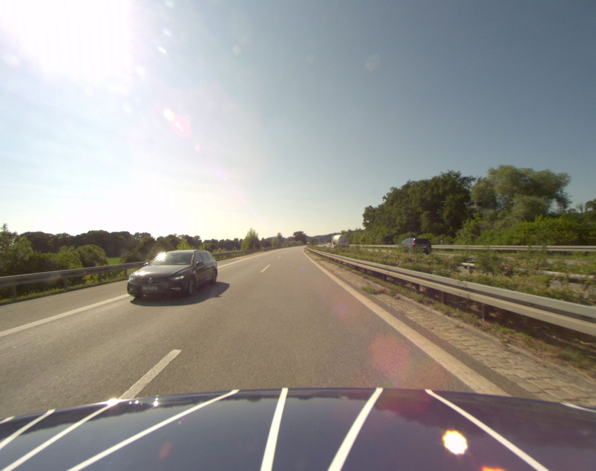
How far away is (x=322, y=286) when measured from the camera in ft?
36.1

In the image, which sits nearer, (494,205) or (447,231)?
(494,205)

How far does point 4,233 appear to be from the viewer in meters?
28.5

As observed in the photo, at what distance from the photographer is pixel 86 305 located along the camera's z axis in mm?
8026

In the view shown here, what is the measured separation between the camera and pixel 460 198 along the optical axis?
50.1 m

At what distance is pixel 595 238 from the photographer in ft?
70.4

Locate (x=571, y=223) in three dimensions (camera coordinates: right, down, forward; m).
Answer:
(21.53, -0.84, 23.17)

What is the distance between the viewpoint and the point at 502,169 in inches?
1879

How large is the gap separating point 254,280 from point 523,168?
57.0 metres

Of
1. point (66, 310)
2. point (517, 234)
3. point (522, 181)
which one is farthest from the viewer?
point (522, 181)

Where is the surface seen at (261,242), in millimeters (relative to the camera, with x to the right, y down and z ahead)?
(-10213, 2183, 75781)

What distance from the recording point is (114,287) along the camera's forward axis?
37.4ft

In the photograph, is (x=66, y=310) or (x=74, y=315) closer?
(x=74, y=315)

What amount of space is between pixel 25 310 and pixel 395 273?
10.5 meters

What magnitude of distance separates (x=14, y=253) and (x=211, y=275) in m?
32.5

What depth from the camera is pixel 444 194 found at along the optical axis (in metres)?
54.8

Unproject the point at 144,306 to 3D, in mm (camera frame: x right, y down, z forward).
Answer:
(-4438, 2054, 7754)

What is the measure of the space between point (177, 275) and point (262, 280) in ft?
16.6

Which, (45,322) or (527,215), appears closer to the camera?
(45,322)

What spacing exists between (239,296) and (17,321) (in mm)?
5508

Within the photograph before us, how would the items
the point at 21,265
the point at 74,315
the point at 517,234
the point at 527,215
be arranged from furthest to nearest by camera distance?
the point at 527,215
the point at 21,265
the point at 517,234
the point at 74,315

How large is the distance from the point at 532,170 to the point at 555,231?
108ft

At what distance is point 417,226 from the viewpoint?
182 feet
